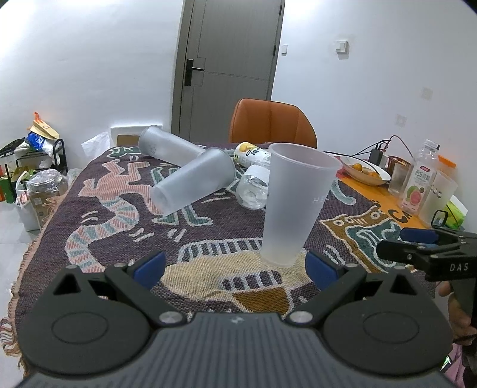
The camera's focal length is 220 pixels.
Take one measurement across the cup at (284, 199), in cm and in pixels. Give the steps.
True span ≈ 15.1 cm
Opposite edges: (261, 248), (310, 147)
Span in the image = √((310 − 261)² + (248 − 147)²) = 112 px
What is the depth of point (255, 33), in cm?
158.2
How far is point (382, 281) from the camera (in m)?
0.076
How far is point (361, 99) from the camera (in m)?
1.020
